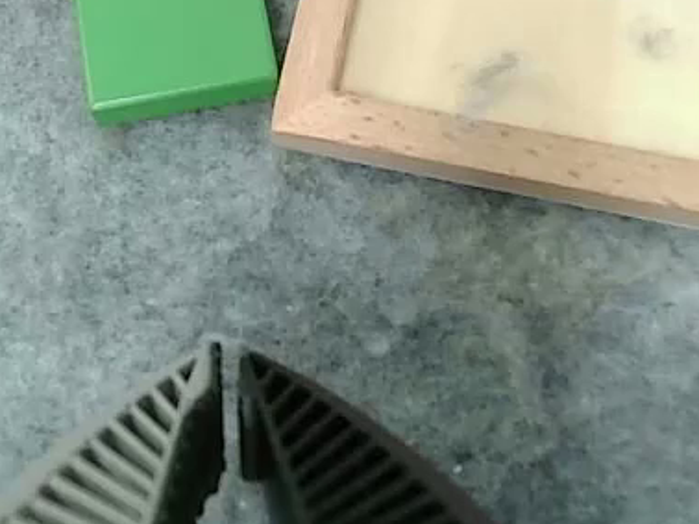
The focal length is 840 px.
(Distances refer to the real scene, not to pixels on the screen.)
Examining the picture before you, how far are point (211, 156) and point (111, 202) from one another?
0.072 ft

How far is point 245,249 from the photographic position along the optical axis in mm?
164

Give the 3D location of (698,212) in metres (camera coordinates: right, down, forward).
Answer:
(0.064, -0.009, 0.159)

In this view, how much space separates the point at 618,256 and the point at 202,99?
0.09m

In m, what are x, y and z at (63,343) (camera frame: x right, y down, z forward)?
(-0.055, 0.016, 0.161)

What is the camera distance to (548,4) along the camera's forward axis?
174 mm

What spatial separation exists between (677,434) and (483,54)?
0.08m

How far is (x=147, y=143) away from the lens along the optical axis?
0.17 m

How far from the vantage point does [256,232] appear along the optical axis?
165 mm

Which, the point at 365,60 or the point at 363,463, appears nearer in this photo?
the point at 363,463

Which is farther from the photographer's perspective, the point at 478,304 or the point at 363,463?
the point at 478,304

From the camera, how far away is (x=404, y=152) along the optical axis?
16.0 cm

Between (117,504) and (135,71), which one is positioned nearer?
(117,504)

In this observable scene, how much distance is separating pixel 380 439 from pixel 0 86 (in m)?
0.11

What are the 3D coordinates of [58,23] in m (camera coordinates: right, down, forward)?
(-0.061, -0.050, 0.172)

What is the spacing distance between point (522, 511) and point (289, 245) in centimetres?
6.6

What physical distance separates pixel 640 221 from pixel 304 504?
100 mm

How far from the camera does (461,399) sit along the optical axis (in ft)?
0.53

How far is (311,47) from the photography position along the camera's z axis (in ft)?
0.54

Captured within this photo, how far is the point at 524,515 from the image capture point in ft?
0.52

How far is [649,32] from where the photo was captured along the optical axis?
0.17m
